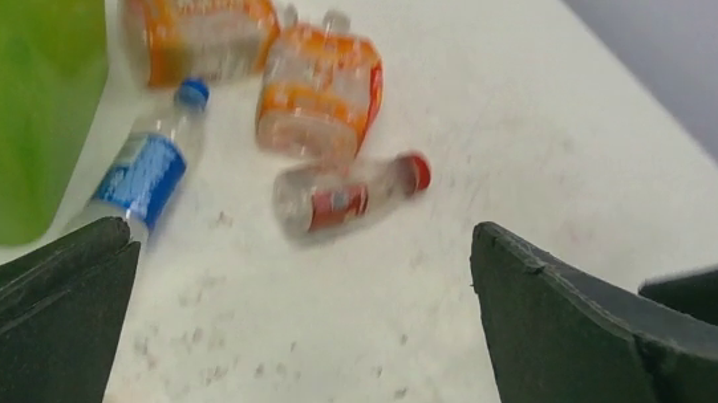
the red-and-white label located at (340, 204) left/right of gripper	Right.
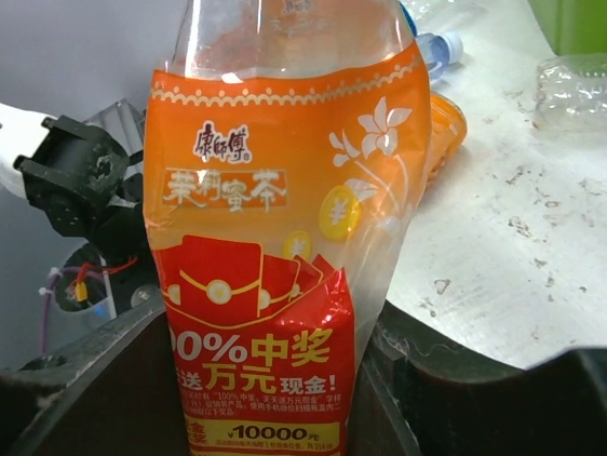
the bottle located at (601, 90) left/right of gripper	Right.
